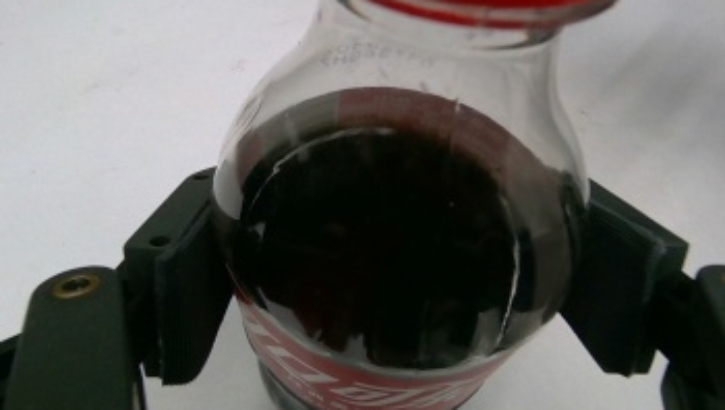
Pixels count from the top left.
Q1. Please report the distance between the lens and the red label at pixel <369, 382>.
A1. The camera is 3.1 in from the red label at pixel <369, 382>.

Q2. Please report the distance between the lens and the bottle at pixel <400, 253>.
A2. The camera is 2.7 in from the bottle at pixel <400, 253>.

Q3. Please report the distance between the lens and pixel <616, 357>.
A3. The camera is 3.3 in from pixel <616, 357>.

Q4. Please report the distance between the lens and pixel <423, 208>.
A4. The camera is 2.7 in from pixel <423, 208>.

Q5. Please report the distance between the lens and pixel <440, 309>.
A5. The camera is 2.8 in from pixel <440, 309>.

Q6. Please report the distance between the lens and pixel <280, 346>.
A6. The camera is 3.3 in from pixel <280, 346>.

